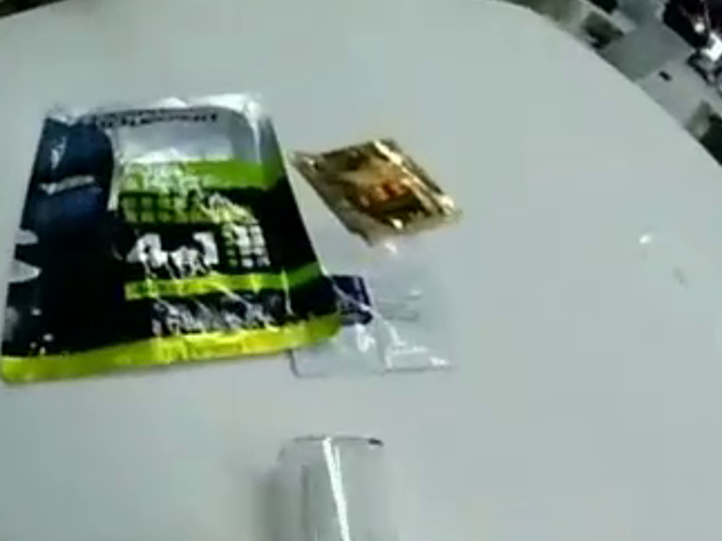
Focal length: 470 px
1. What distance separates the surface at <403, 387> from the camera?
16.5 cm
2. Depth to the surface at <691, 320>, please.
27.2 cm
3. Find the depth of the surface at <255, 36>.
32.0 cm
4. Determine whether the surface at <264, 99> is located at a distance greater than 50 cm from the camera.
No
